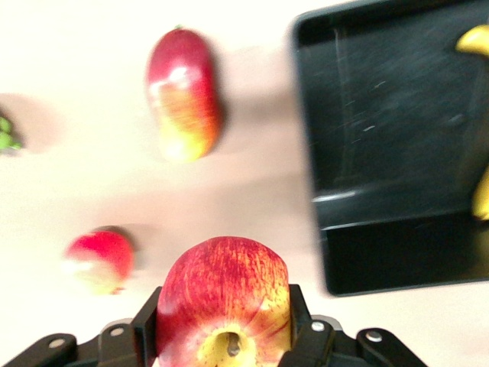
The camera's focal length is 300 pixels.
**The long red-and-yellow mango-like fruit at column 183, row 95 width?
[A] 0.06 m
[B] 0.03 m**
A

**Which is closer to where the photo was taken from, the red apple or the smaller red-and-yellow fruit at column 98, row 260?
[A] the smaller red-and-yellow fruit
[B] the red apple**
B

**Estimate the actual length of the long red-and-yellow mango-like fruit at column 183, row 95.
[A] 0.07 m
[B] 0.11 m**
B

